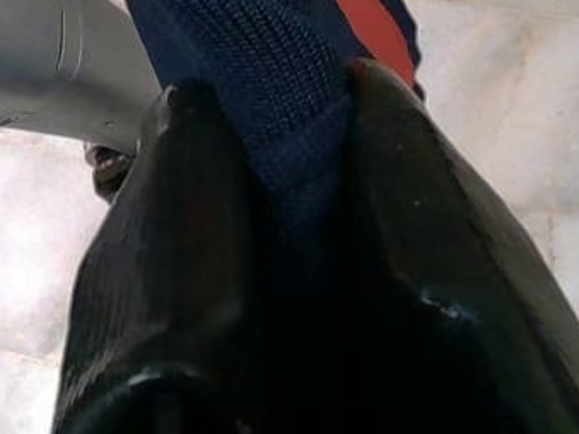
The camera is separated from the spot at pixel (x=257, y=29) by 3in.
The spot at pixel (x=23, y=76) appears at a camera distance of 13in.
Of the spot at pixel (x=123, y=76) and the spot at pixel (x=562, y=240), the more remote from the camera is the spot at pixel (x=562, y=240).
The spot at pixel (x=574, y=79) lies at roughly 36in from the camera.
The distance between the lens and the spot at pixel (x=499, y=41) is 37in.
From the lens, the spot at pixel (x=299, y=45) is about 3in away.
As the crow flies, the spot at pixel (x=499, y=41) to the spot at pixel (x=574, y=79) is 4in.
